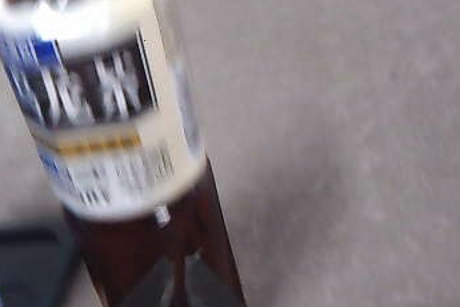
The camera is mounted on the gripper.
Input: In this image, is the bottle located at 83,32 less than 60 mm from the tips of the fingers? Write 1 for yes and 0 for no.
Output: 0
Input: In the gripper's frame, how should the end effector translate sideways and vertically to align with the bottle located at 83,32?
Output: left: 28 mm and up: 36 mm
